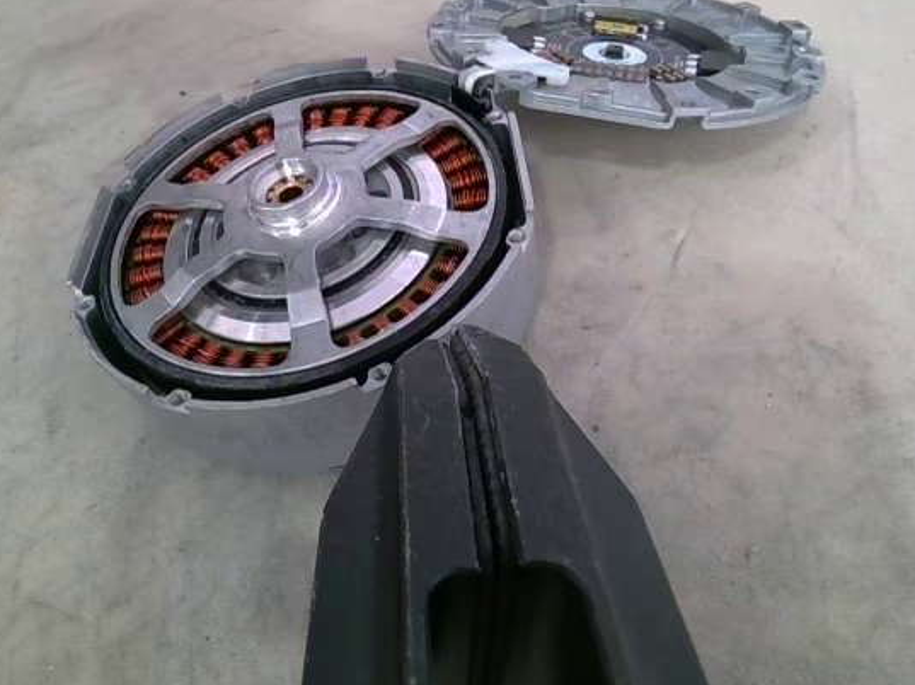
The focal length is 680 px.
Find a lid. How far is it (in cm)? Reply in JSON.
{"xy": [626, 51], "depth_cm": 17.1}
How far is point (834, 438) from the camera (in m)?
0.114
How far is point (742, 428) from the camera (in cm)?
11.8
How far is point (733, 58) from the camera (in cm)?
16.4
